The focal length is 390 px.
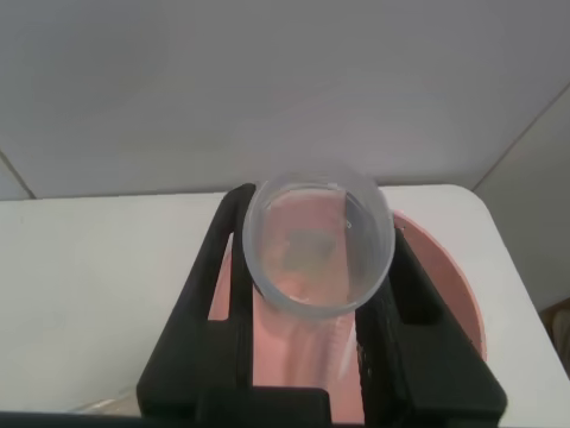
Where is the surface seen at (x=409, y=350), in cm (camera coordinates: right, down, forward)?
(2.3, 2.6, 7.3)

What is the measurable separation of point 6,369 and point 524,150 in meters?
0.42

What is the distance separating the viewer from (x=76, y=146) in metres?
0.26

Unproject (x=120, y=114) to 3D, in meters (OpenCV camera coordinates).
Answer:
(-0.106, -0.064, 0.244)

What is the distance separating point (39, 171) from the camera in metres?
0.28

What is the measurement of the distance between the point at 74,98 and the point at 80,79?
0.02m

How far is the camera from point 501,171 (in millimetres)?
364

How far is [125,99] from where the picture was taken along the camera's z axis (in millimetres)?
235

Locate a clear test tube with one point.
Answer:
[321, 244]

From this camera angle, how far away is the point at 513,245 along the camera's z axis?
0.51 m

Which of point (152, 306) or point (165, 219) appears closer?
point (152, 306)

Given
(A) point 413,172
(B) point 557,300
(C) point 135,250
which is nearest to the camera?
(C) point 135,250

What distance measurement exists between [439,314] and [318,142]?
0.23m

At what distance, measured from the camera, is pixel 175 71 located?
0.22m

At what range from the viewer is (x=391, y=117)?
28.4cm

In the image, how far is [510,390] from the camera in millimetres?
266

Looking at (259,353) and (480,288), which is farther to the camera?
(480,288)

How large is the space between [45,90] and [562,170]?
43.1cm
